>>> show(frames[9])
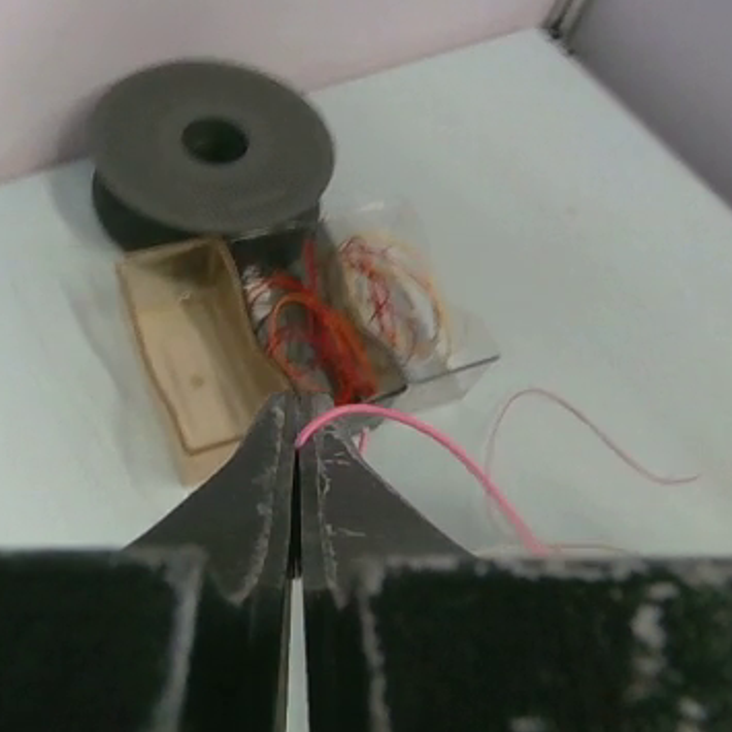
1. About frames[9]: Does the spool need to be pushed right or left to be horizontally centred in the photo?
right
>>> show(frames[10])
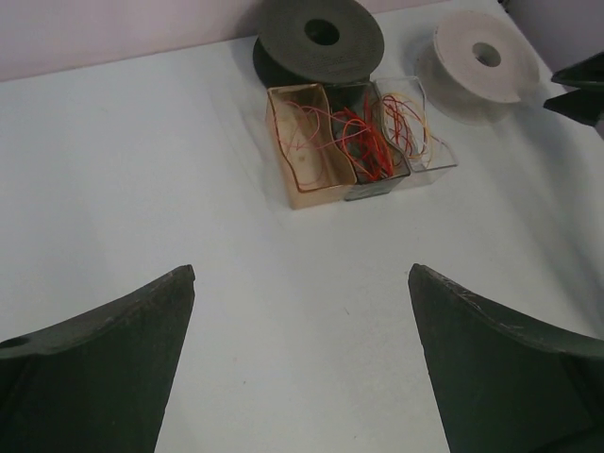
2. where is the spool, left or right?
right
